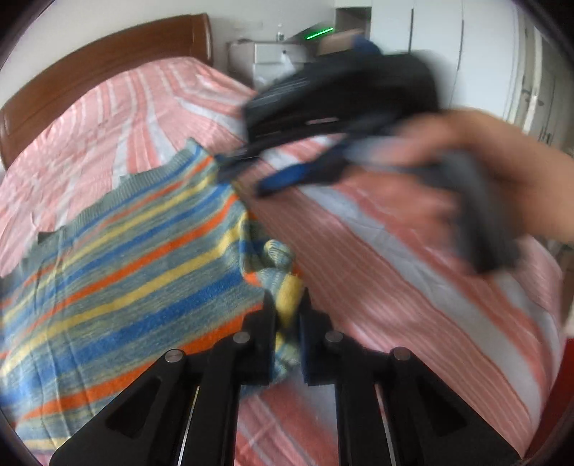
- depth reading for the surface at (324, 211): 8.4 in
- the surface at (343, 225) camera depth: 7.9 in
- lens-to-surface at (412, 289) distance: 6.2 in
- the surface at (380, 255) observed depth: 7.1 in
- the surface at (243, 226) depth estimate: 6.8 in
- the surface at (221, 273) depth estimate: 5.8 in
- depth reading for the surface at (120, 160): 12.0 in
